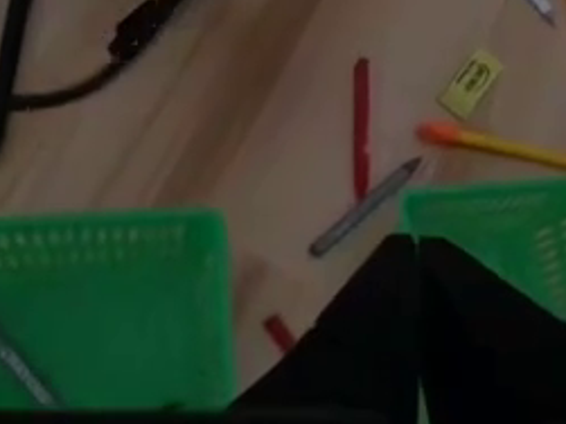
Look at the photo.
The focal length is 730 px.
Say which is more distant from the camera: the point at (122,228) or the point at (522,262).
A: the point at (122,228)
B: the point at (522,262)
Answer:
B
From this vantage point, how far off is the point at (411,50)?
A: 46 cm
B: 21 cm
C: 67 cm
D: 31 cm
Answer:
A
How far into the scene is the point at (86,16), counting from the camera?
A: 91 cm
B: 20 cm
C: 42 cm
Answer:
C
Need to know how much deeper the point at (546,5) is than the point at (346,334).
A: 153 cm
B: 41 cm
C: 21 cm
D: 79 cm
Answer:
B
Can you tell how far the point at (188,98) is from the camera?
A: 24 cm
B: 42 cm
Answer:
B
